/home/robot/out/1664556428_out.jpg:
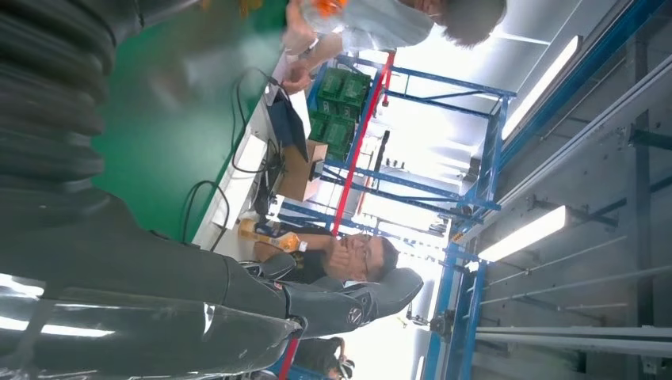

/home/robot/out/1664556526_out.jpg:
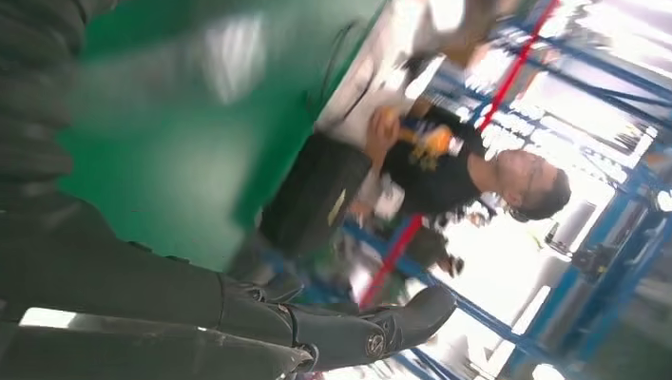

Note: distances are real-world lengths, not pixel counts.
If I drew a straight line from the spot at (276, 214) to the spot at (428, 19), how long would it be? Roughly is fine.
22 in
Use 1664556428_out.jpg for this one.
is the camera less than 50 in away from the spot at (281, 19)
yes
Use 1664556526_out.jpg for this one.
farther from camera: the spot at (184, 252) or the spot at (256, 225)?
the spot at (256, 225)
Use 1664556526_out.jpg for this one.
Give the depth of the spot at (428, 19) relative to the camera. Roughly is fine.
36 in
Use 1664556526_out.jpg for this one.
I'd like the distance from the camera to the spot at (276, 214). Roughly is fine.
31 in
